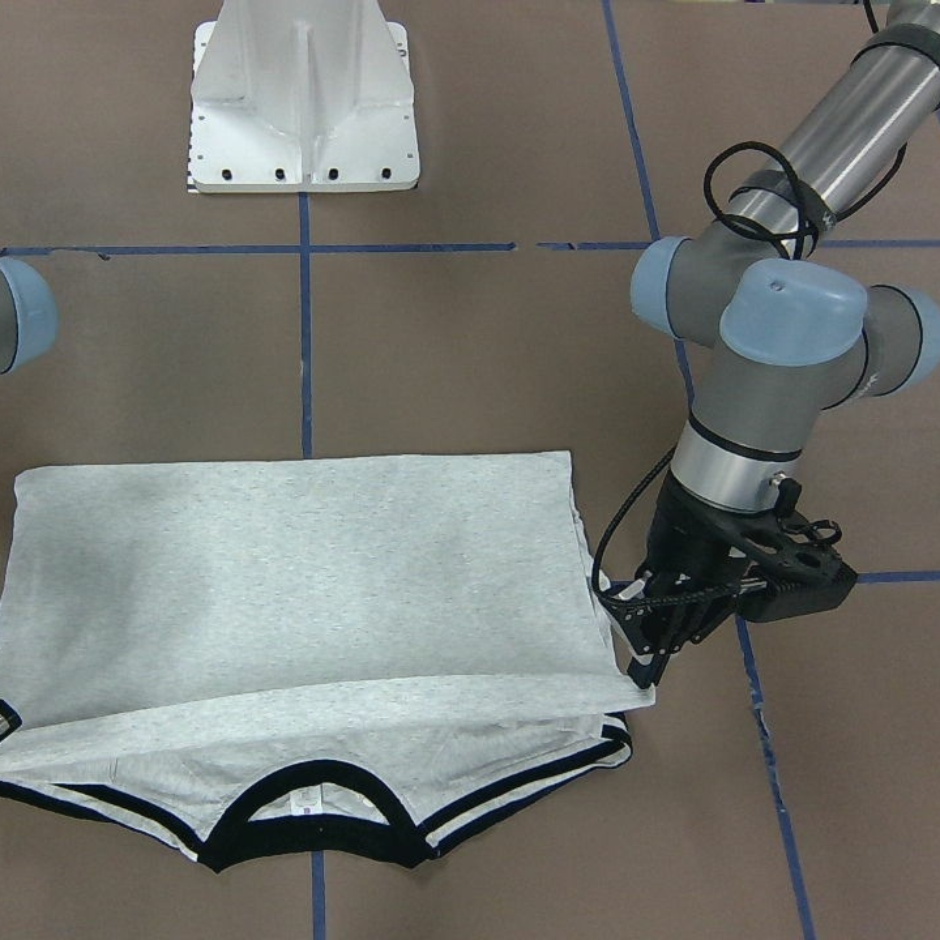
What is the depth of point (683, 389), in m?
0.944
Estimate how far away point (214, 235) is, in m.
1.007
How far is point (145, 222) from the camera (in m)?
1.009
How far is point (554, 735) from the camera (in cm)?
78.2
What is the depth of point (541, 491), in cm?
87.8
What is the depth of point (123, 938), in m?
0.712
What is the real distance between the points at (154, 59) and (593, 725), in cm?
92.9
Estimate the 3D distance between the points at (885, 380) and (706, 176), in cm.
56.5
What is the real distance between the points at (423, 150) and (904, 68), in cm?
50.5
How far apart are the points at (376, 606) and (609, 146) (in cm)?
63.8
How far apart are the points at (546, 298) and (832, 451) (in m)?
0.333
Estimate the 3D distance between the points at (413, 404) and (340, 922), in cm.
48.2
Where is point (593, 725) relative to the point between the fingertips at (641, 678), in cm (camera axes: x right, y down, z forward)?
-2.8, 4.9, 4.1
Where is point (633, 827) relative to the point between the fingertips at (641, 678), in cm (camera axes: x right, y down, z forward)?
0.7, 13.7, 4.7
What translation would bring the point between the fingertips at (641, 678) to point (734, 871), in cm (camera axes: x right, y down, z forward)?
8.6, 16.7, 3.1
